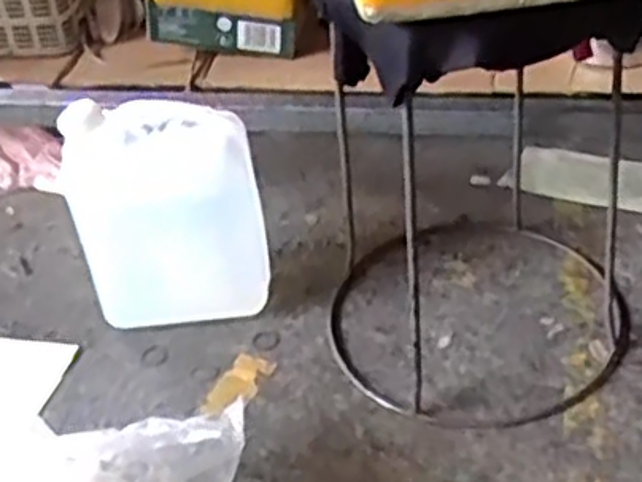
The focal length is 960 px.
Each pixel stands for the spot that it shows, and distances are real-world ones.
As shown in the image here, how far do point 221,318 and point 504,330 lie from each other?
33.5cm

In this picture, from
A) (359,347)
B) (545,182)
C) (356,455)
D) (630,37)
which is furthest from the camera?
(545,182)

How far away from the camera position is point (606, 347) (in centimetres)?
106.5

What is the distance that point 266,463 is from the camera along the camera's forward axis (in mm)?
1007

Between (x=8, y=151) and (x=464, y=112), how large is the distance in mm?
644

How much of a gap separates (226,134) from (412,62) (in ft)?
1.142

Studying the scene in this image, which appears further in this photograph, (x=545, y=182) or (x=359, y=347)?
(x=545, y=182)

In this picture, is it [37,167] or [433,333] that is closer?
[433,333]

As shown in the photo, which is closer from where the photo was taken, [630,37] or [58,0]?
[630,37]

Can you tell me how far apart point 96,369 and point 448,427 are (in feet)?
1.353

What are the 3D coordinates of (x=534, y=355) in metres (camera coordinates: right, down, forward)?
(0.243, 0.130, 1.081)

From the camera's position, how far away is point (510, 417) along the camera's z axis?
1.022 m

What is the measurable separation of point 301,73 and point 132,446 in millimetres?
610

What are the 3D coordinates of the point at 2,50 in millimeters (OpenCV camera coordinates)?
(-440, -266, 1386)

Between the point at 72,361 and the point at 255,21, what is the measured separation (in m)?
0.505

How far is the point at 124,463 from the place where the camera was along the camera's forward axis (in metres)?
0.899

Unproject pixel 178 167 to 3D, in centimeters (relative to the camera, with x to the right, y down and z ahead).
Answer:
(-15.3, -8.0, 106.8)

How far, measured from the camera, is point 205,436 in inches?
36.50

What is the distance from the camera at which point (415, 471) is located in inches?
38.55

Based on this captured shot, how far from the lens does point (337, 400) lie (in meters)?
1.052

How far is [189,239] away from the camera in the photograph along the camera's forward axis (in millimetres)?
1118

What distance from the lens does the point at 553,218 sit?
125.7 centimetres

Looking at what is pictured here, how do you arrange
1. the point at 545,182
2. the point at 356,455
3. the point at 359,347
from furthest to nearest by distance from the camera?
the point at 545,182
the point at 359,347
the point at 356,455
